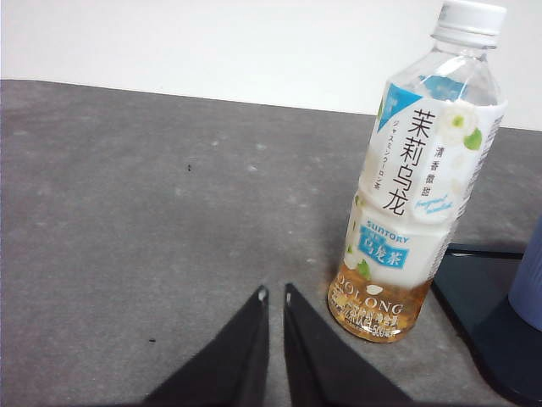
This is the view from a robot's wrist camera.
### At what distance from the camera does the point at (373, 309) appear in centimeters? Return JSON.
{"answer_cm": 25.3}

### Report the depth difference of the point at (306, 52) with respect to the point at (417, 119). Measure in centimeters. Return JSON.
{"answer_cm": 49.3}

### Is it the case that the point at (483, 192) is closer to the camera than the point at (2, 215)? Return JSON.
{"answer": false}

### Distance of the point at (510, 382) from camera < 11 centimetres? Return JSON.
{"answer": false}

### Estimate how far from the lens the point at (312, 173) is. Measure in centimeters. Return JSON.
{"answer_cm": 49.6}

### I want to know how far the point at (483, 192) is from the point at (2, 215). Measure in centimeters. Return JSON.
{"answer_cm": 54.9}

